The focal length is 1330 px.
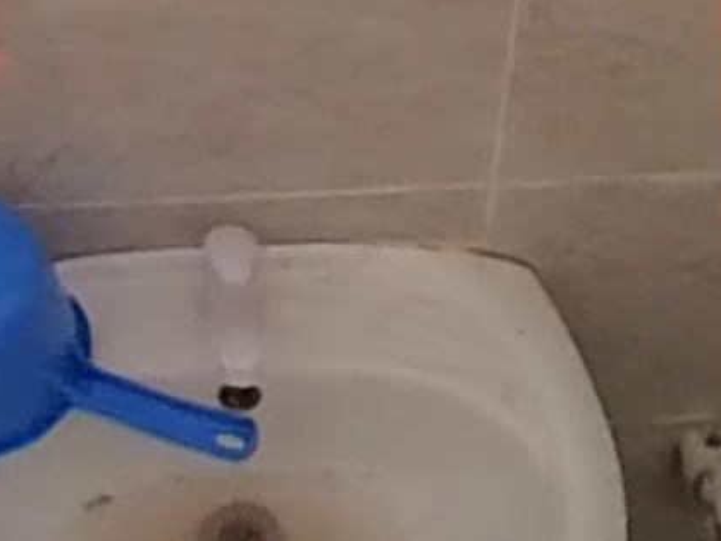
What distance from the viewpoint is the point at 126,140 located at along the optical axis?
826 mm

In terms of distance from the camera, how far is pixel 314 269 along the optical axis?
0.93 meters

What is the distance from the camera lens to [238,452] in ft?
2.81

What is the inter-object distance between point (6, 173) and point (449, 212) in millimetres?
298

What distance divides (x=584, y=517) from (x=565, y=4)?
0.32 m

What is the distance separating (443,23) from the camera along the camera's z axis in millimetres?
785

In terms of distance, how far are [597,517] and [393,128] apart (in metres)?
0.28

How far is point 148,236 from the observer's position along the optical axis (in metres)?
0.88

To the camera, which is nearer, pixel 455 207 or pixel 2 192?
pixel 2 192

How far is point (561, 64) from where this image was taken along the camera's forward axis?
32.52 inches

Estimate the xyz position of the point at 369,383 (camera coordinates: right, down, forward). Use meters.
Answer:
(0.006, 0.077, 0.916)

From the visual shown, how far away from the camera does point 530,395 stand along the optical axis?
0.87 m

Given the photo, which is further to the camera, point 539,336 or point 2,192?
point 539,336

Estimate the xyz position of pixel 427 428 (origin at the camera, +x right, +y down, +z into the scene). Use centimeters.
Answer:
(4.5, 10.5, 89.2)

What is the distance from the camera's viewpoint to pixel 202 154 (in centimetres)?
85.1

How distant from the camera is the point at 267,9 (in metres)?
0.76

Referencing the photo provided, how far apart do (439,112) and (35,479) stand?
1.180 ft

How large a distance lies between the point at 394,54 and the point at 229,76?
10.0cm

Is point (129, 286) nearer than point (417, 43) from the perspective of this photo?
No

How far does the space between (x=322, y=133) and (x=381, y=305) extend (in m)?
0.14

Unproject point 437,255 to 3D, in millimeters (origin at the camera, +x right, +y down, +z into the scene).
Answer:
(54, -10, 931)
